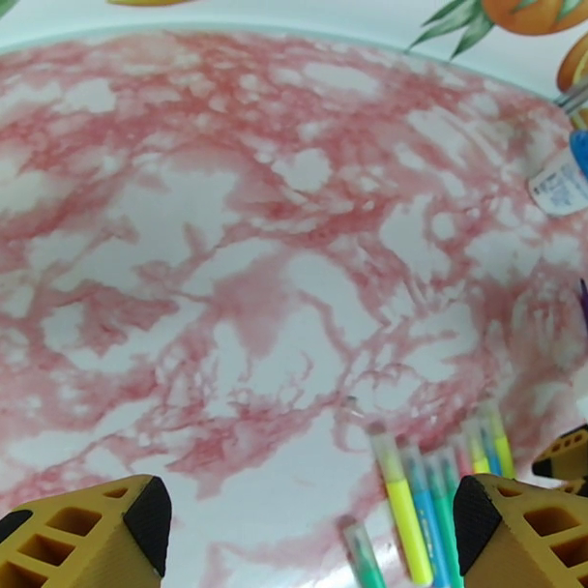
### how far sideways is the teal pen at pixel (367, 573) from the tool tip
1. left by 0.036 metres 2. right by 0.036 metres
2.

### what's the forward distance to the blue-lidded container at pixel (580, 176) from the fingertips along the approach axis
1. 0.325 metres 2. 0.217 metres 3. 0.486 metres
1.

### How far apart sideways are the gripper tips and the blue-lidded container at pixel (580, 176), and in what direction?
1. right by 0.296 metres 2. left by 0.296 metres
1.

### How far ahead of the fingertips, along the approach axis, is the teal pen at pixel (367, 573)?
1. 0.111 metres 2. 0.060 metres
2.

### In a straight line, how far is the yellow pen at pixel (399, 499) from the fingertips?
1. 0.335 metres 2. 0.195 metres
2.

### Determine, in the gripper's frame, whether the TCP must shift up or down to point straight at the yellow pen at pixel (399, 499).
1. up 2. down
2.

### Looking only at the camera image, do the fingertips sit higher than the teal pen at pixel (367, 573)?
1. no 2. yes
2.

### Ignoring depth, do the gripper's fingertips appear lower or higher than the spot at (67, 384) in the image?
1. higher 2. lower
2.

